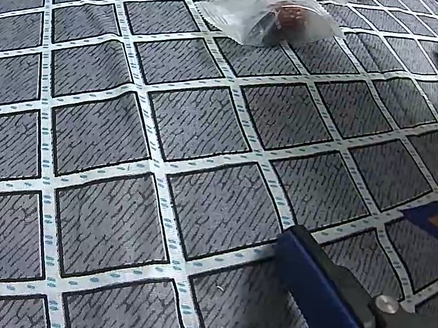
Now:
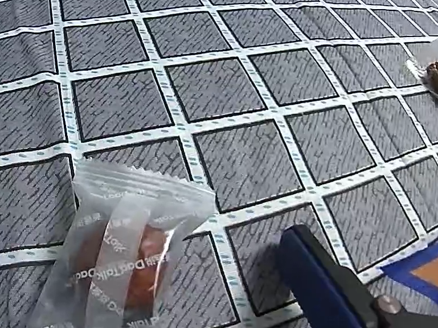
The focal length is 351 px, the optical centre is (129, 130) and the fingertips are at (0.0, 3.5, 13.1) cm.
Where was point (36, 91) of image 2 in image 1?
[103, 47]
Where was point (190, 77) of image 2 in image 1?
[236, 47]
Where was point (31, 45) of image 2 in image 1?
[95, 13]
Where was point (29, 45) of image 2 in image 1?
[93, 13]
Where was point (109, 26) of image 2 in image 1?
[163, 3]
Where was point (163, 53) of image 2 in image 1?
[211, 27]
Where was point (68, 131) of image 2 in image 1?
[134, 77]
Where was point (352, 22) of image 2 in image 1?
[371, 18]
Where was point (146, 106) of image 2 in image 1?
[200, 64]
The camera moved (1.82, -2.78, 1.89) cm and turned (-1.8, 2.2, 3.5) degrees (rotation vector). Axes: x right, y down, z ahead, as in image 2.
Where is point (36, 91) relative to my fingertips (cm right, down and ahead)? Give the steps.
Same point in image 1: (103, 47)
Lens distortion: small
With the camera's turn undone = (103, 47) rotated by (1.8, -2.2, -3.5) degrees = (84, 37)
Disparity in y = 37 - 91 = -54 px
Pixels from centre = 37 - 130 = -93 px
Depth = (focal length · move down - pixels from centre · move ahead) / disparity = (351 · (-2.78) - (-93) · 1.89) / (-54) = (-975.78 - (-175.77)) / (-54) = -800.01 / (-54) = 14.8 cm
Right of the camera ≈ -4.1 cm
Down from the camera ≈ -1.7 cm
Offset = (right, down, depth) - fingertips = (-4.1, -1.7, 14.8) - (0.0, 3.5, 13.1) = (-4.1, -5.2, 1.7) cm
Between the fingers? no
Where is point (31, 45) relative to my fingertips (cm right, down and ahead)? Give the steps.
Same point in image 1: (95, 13)
Lens distortion: small
With the camera's turn undone = (95, 13) rotated by (1.8, -2.2, -3.5) degrees = (73, 3)
Disparity in x = 73 - 31 = 42 px
Pixels from centre = 73 - 129 = -56 px
Depth = (focal length · move right - pixels from centre · move ahead) / disparity = (351 · 1.82 - (-56) · 1.89) / 42 = (638.82 - (-105.84)) / 42 = 744.66 / 42 = 17.7 cm
Right of the camera ≈ -5.2 cm
Down from the camera ≈ -4.5 cm
Offset = (right, down, depth) - fingertips = (-5.2, -4.5, 17.7) - (0.0, 3.5, 13.1) = (-5.2, -8.0, 4.6) cm
Between the fingers? no
